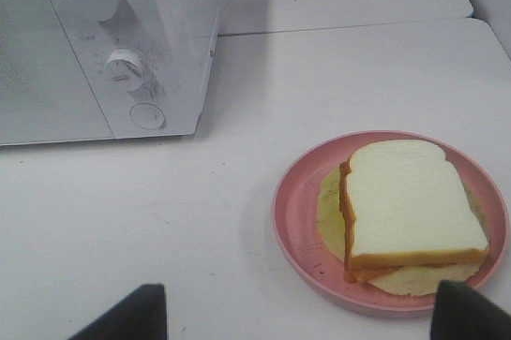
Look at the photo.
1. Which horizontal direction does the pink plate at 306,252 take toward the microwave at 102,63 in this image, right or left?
left
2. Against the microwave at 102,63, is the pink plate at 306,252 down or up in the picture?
down
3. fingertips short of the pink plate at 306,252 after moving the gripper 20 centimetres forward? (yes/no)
yes
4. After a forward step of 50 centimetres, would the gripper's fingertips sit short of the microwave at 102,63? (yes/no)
no
